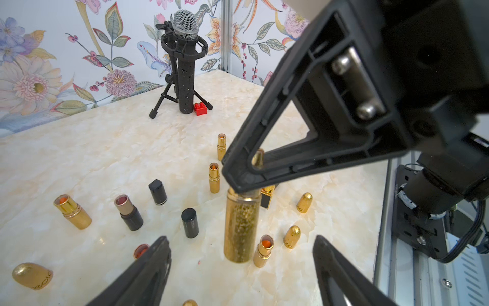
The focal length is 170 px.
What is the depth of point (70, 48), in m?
0.427
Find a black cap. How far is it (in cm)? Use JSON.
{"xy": [157, 189], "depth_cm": 27.2}
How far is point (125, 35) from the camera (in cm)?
50.4
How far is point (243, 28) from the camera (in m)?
0.729
